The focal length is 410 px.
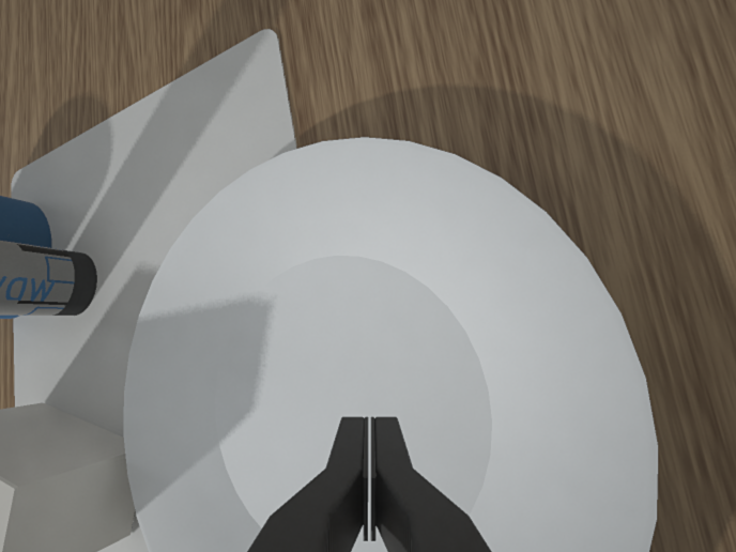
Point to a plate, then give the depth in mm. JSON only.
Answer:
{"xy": [386, 331], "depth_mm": 193}

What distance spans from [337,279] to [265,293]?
0.143 ft

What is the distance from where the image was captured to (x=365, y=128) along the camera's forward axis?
0.704 ft

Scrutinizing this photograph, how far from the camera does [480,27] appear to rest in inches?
7.68

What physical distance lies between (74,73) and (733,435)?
0.456 metres

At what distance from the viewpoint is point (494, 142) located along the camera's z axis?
0.187 meters

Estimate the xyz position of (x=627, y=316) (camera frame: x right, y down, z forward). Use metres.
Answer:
(0.100, 0.015, 0.160)

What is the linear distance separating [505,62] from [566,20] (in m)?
0.029

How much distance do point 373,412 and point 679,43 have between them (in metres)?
0.198

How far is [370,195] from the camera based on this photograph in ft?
0.636

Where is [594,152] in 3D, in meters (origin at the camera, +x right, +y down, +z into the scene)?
(0.093, -0.051, 0.170)

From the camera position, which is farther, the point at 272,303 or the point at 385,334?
the point at 272,303

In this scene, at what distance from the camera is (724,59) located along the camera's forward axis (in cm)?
15.5

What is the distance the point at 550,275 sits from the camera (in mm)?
157

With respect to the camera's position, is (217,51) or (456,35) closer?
(456,35)

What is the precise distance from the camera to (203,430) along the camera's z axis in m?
0.227

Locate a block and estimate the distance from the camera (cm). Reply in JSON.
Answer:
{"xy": [52, 486], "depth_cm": 20.4}

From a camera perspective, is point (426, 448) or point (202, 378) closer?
point (426, 448)

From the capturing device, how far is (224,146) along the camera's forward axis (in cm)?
25.1
